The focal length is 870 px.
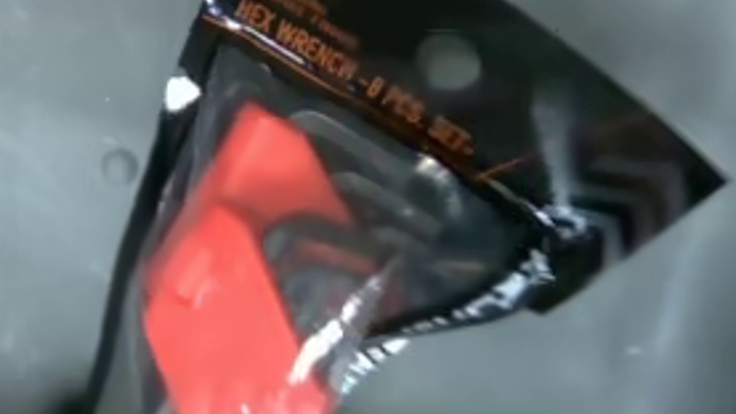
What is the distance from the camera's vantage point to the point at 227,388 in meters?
0.133

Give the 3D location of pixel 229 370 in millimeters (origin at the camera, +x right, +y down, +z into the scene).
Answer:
(-22, 25, 133)

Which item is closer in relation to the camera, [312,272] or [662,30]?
[312,272]

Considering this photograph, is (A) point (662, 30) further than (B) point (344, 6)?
Yes

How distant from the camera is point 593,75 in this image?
13.9 cm

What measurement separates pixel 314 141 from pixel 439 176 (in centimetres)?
2.1

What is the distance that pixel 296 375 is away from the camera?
0.436ft

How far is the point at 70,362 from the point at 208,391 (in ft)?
0.123

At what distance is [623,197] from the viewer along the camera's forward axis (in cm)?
14.6

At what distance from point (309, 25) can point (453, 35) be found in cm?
2.2

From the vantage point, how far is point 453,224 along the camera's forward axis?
0.145 metres

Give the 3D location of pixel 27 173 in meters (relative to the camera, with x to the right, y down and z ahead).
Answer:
(-0.060, -0.006, 0.145)

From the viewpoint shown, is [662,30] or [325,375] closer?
[325,375]

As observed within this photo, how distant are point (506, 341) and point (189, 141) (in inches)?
2.76

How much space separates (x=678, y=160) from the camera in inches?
5.70

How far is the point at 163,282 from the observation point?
5.37 inches

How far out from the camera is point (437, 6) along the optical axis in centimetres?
13.5

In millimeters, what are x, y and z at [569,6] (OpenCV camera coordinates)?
(34, -34, 154)

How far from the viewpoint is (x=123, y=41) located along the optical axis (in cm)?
14.2

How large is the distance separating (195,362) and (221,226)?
22 mm

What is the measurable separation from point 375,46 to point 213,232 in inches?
1.54
